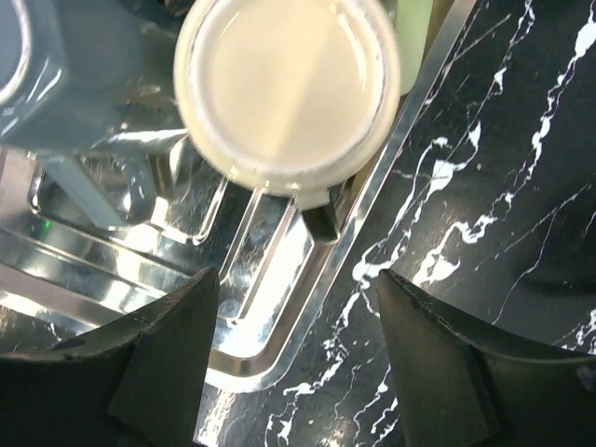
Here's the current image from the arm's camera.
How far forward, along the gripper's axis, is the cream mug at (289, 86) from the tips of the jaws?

Roughly 38 mm.

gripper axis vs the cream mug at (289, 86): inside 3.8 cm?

no

